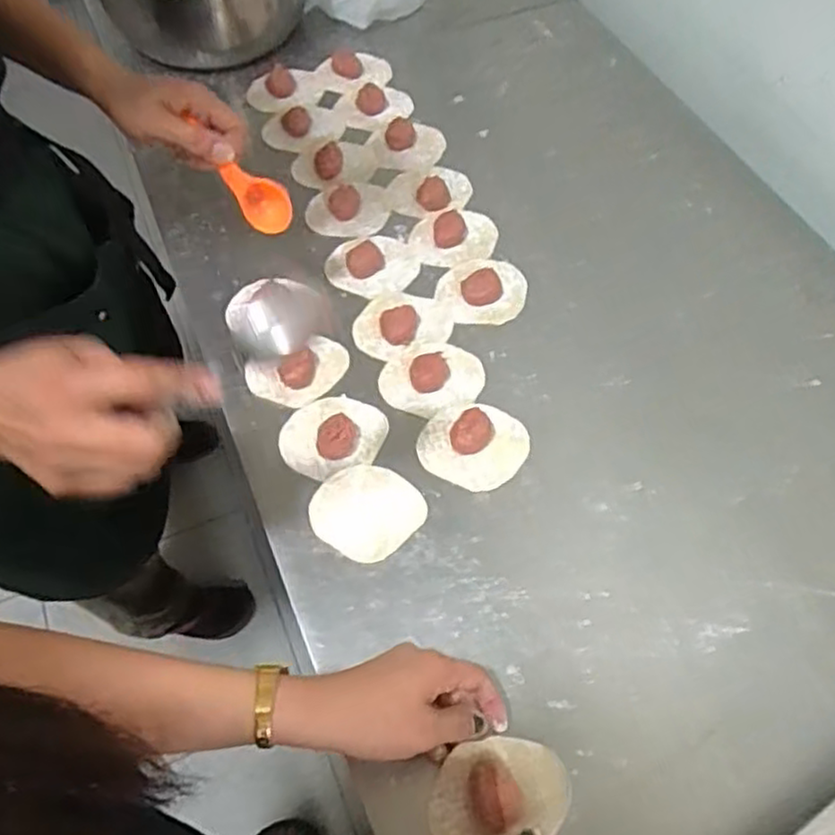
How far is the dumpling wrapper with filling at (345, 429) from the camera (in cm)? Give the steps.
Endpoints: (278, 437), (386, 437)
Physical size: about 9.0 cm
Apparent size = 386 - 278 = 108 px
Focal length: about 720 px
Depth = focal length * physical size / apparent size = 720 * 9.0 / 108 = 60.0 cm
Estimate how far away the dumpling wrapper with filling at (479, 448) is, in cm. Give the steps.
Endpoints: (415, 448), (530, 448)
Physical size: about 9.4 cm
Apparent size = 530 - 415 = 115 px
Depth = focal length * physical size / apparent size = 720 * 9.4 / 115 = 58.9 cm
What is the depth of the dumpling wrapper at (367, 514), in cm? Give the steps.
Endpoints: (400, 476), (330, 547)
Physical size: about 7.8 cm
Apparent size = sqrt((400 - 330)^2 + (547 - 476)^2) = 100 px
Depth = focal length * physical size / apparent size = 720 * 7.8 / 100 = 56.2 cm
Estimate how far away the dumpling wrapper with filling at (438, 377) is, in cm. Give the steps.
Endpoints: (382, 399), (481, 361)
Physical size: about 9.2 cm
Apparent size = sqrt((481 - 382)^2 + (399 - 361)^2) = 106 px
Depth = focal length * physical size / apparent size = 720 * 9.2 / 106 = 62.5 cm
